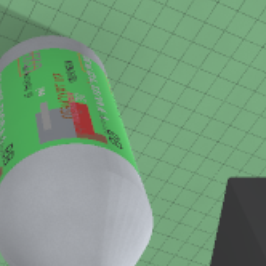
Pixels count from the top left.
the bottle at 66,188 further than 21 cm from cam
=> yep
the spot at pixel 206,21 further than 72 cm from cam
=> nope
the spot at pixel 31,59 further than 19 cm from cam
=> yep
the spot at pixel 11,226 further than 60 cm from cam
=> nope
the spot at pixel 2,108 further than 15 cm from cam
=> yep
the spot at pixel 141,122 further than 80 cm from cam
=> nope
